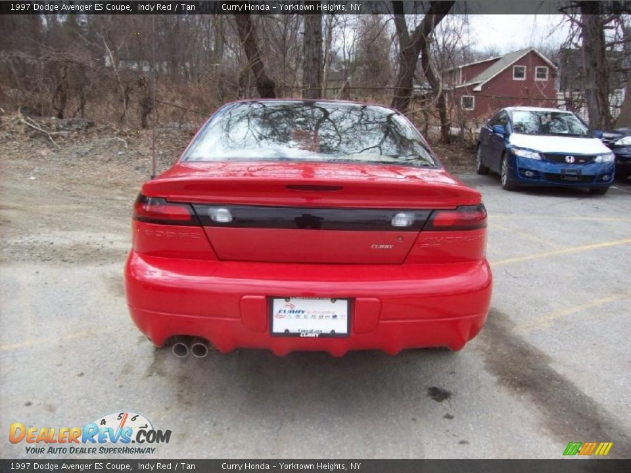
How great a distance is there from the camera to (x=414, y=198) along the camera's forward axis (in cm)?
245

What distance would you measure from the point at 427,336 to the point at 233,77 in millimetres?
11279

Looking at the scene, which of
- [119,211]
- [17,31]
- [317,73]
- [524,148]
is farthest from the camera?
[17,31]

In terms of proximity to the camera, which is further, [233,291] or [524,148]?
[524,148]

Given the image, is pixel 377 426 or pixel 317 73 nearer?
pixel 377 426

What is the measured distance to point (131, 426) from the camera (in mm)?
2564

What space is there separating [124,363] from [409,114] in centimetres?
1138

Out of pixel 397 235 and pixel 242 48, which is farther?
pixel 242 48

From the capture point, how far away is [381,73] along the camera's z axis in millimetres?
17250

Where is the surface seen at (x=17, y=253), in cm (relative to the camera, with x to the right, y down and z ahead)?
(-279, 16, 490)

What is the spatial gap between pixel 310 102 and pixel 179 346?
6.73 ft

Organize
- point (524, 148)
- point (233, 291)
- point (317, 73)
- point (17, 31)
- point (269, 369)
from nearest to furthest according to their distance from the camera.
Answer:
point (233, 291), point (269, 369), point (524, 148), point (317, 73), point (17, 31)

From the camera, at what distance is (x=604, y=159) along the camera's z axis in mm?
8648

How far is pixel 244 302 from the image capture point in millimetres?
2326

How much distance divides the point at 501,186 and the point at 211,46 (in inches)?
346

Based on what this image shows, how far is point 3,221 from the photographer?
579cm

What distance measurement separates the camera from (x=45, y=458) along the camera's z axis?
7.73 feet

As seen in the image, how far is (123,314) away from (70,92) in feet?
31.4

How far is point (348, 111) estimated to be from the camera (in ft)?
12.1

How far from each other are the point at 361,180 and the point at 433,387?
134 centimetres

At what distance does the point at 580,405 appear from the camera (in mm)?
2832

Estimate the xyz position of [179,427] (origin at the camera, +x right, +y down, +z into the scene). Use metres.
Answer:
(-0.67, 0.94, 2.56)

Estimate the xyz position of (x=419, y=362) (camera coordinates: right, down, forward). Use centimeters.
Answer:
(65, 79, 327)
